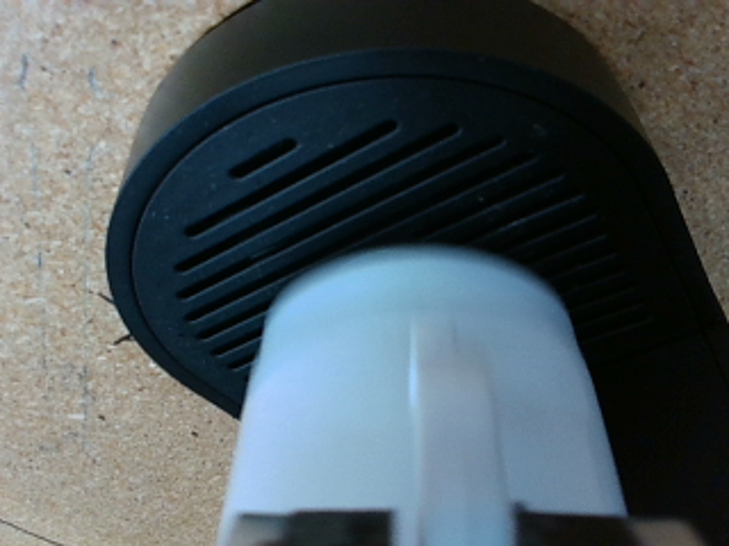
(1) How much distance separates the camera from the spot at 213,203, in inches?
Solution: 5.1 in
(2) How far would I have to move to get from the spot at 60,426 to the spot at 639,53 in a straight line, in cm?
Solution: 21.1 cm
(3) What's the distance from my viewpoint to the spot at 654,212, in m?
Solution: 0.136 m
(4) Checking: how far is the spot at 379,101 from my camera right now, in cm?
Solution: 11.5 cm
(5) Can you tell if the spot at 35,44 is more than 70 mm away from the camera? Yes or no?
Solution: yes
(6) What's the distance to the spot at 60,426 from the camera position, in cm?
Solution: 23.8 cm
